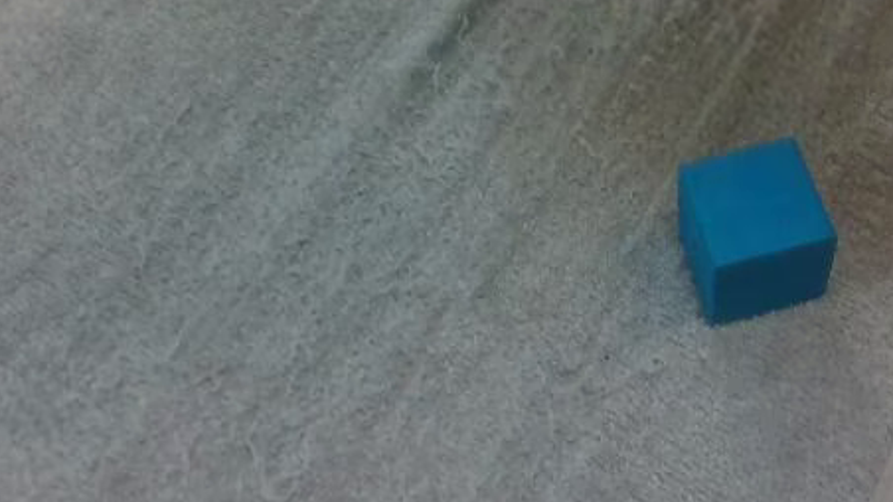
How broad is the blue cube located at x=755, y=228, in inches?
2

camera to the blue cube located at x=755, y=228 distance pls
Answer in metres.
0.37

